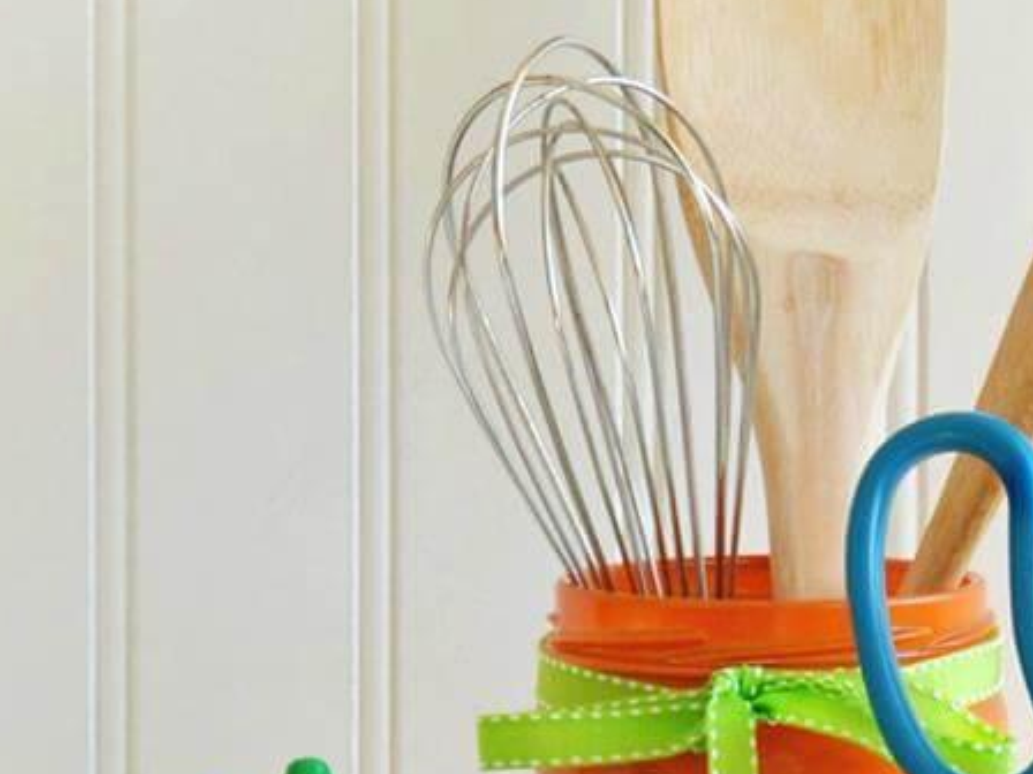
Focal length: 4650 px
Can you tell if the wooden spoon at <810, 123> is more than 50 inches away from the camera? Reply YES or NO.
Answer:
NO
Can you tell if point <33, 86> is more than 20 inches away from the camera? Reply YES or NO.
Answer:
YES
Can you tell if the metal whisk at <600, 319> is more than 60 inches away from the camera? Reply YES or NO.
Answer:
NO
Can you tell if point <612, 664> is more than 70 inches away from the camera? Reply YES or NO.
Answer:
NO
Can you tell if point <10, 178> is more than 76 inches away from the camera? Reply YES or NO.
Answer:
NO
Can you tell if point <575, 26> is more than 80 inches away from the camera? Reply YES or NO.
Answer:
NO
